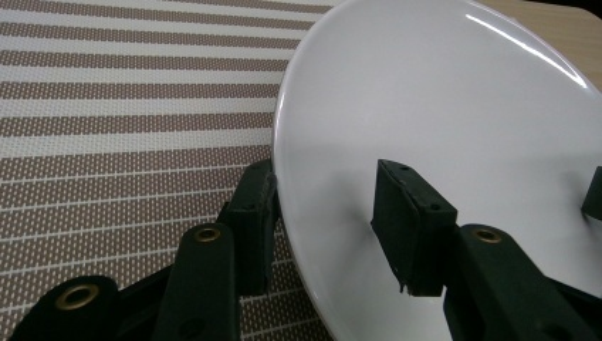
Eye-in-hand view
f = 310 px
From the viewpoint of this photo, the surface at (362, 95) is fourteen centimetres away.
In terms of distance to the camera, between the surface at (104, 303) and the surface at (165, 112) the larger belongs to the surface at (165, 112).
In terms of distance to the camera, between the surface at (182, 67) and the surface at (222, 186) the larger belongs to the surface at (182, 67).
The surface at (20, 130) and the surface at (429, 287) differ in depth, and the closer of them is the surface at (429, 287).
